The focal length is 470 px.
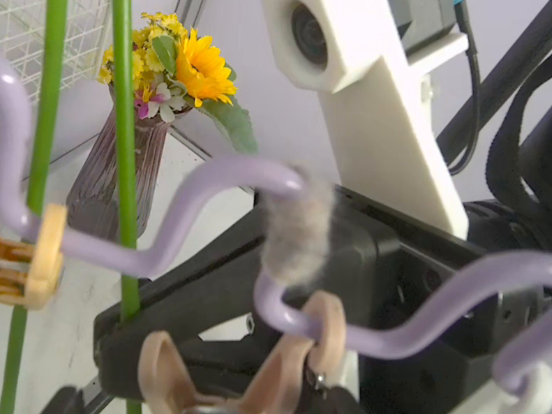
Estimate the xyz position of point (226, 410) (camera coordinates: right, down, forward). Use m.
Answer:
(-0.013, 0.045, 0.120)

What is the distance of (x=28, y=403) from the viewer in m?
0.426

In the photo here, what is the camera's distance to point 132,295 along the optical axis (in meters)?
0.130

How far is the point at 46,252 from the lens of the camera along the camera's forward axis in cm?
7.8

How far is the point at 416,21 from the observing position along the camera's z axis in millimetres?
136

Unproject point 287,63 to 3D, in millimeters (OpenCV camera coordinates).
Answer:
(3, -43, 148)

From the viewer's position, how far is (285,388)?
10.9cm

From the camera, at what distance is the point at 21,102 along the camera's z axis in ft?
0.203

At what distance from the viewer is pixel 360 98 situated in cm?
14.8

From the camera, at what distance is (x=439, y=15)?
14.0 centimetres

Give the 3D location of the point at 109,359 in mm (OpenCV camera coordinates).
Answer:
(-47, 38, 129)

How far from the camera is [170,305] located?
13.3cm
